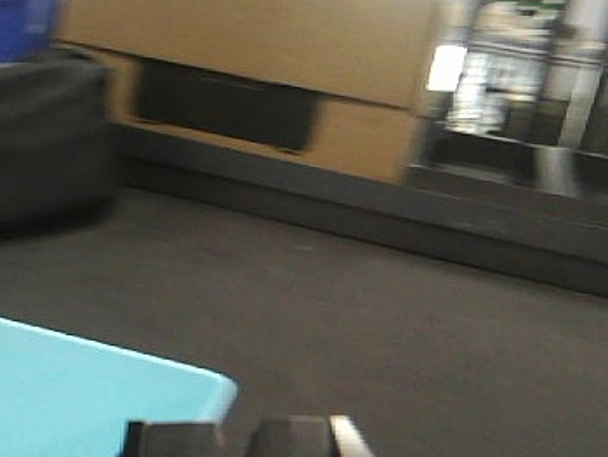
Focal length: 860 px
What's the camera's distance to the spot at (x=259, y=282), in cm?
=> 86.9 centimetres
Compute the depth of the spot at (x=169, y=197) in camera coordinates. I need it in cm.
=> 108.0 centimetres
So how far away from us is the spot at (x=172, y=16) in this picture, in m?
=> 1.032 metres
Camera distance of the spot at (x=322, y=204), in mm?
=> 1042 millimetres
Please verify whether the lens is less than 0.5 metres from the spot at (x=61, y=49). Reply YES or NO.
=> NO
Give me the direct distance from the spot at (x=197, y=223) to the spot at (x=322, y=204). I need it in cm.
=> 15.3 centimetres
